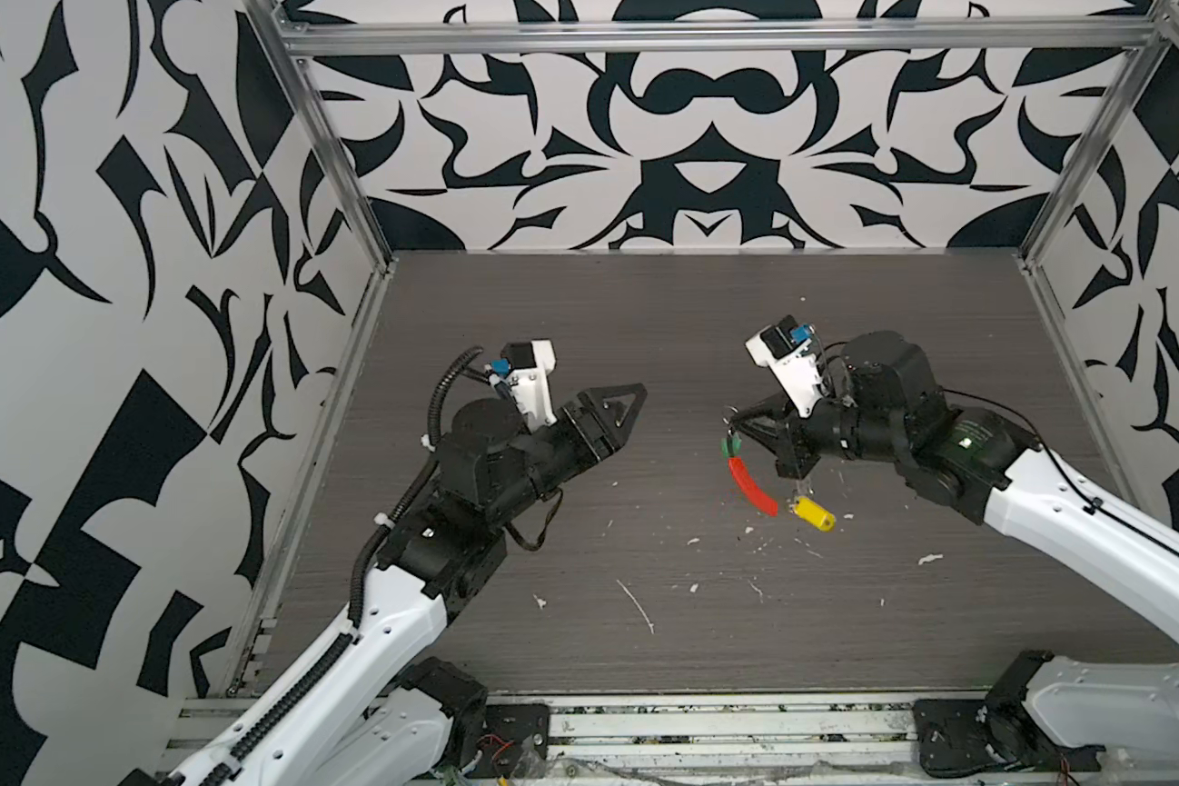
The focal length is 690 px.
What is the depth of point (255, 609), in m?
0.892
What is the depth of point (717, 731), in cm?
76.3
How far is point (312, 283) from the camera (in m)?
1.066
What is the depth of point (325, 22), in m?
0.948
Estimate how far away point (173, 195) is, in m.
0.775
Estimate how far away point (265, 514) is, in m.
0.940
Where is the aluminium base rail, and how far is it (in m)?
(602, 742), 0.762 m
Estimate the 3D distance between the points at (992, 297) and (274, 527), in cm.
118.4
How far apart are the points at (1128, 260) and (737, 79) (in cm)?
64.0
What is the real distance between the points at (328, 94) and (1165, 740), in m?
1.207
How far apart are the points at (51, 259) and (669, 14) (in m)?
0.745
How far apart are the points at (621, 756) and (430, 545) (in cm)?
36.8
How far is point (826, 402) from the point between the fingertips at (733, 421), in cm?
11.9
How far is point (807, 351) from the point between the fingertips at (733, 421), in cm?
12.9
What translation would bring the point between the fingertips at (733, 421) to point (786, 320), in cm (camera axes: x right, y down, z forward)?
4.3, -10.8, -8.7
